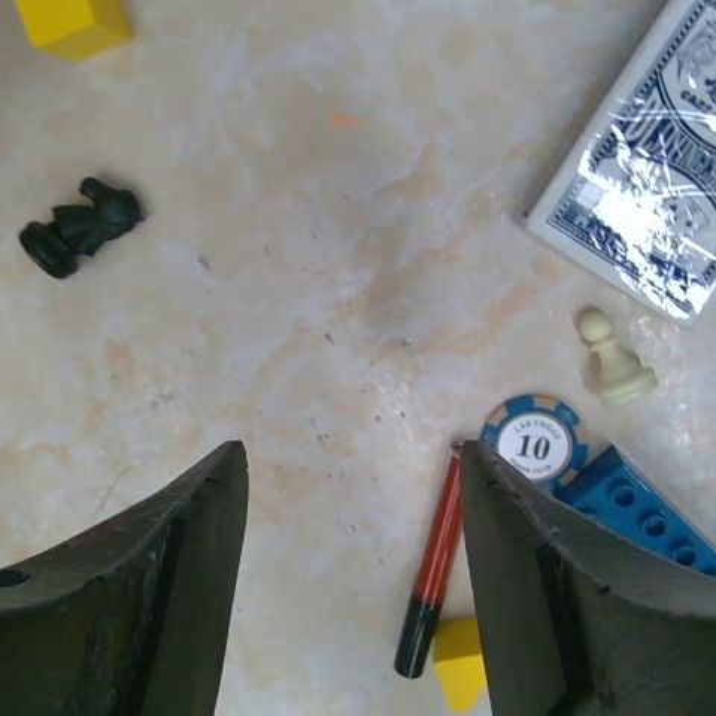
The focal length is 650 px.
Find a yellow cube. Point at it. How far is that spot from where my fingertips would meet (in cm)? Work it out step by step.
Where the fingertips would meet: at (353, 451), depth ≈ 14.9 cm
Yellow cube: at (94, 33), depth ≈ 21.7 cm
Forward = object depth - fingertip depth = 21.7 - 14.9 = 6.8 cm
Right of the fingertips ≈ -9.0 cm
Down from the fingertips ≈ -13.2 cm
Total distance = √(forward² + right² + down²) = √(6.8² + (-9.0)² + (-13.2)²) = 17.4 cm
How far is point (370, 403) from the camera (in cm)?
25.4
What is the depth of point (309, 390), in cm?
25.7
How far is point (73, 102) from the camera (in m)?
0.241
